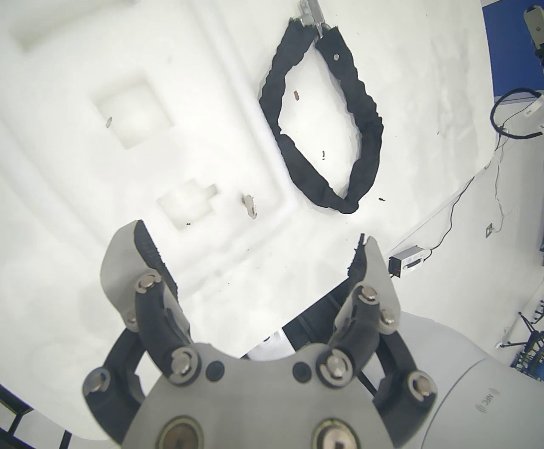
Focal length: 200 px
How far is pixel (135,270) away from the small metal key @ (250,205)?
=> ~16.7 centimetres
Tell me the distance from the camera to the small metal key @ (250,205).
=> About 24.5 centimetres from the camera.
Pixel (176,170) closer than pixel (421,395)? Return a boolean.
=> false
what's the gap in depth from pixel (199,232) to pixel (392,279)
=> My estimate is 121.8 centimetres.
Estimate the distance from the camera to pixel (135,270).
=> Pixel (135,270) sits about 9.1 centimetres away.
